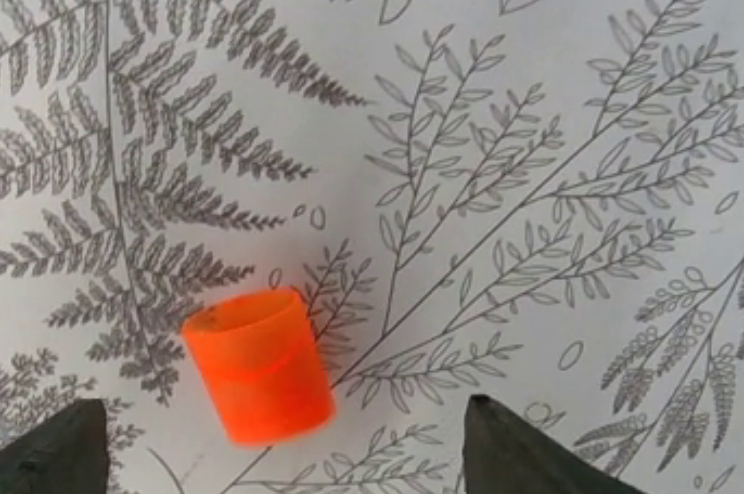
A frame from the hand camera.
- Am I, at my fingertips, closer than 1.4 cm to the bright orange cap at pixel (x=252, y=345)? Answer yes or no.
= No.
